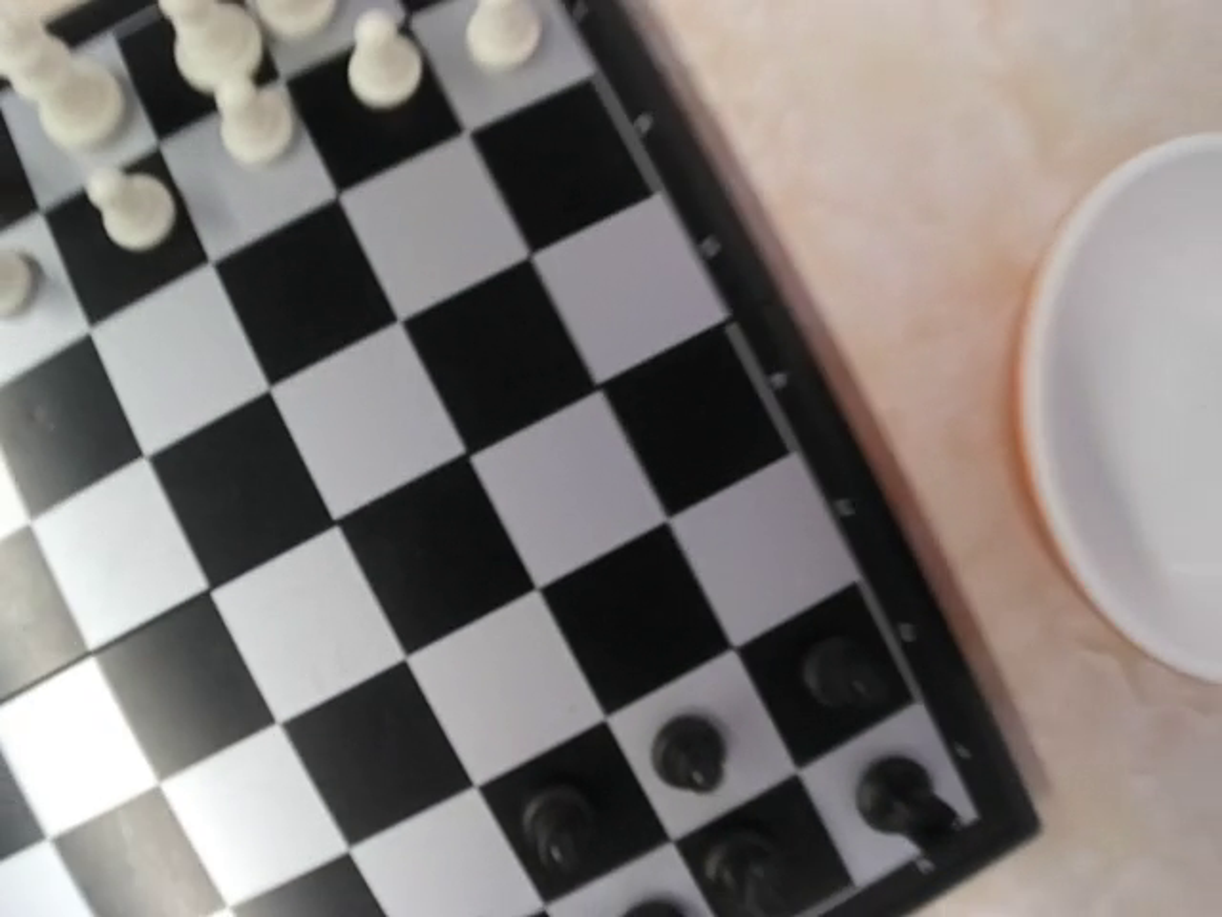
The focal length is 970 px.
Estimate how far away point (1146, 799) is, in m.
0.230
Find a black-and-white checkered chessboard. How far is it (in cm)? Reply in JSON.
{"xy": [409, 495], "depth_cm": 20.4}
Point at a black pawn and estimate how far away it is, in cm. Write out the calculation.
Location: (690, 746)
Edge pixels: (652, 754), (724, 754)
Apparent span = 724 - 652 = 72 px
Physical span: about 1.5 cm
Distance from the camera = focal length * physical span / apparent span = 970 * 1.5 / 72 = 20.2 cm
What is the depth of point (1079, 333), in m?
0.221
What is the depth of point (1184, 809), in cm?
23.1
